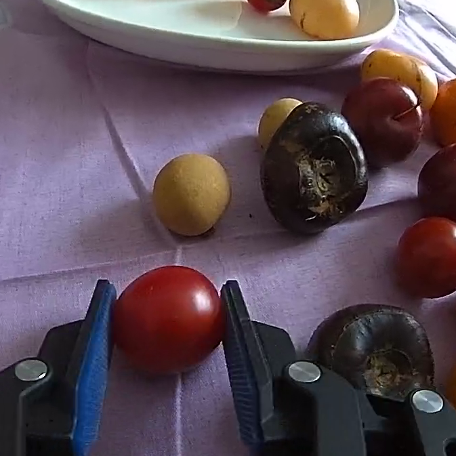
Query: is a 6 centimeters opening between the fingers too small for the red tomato at (x=167, y=322)? Answer yes or no.
Result: no
Query: On the screen, to get to the red tomato at (x=167, y=322), which vertical direction does the tan round fruit at (x=191, y=194) need to take?
Result: down
Query: Does the tan round fruit at (x=191, y=194) measure less than 6 centimeters in width? Answer yes or no.
Result: yes
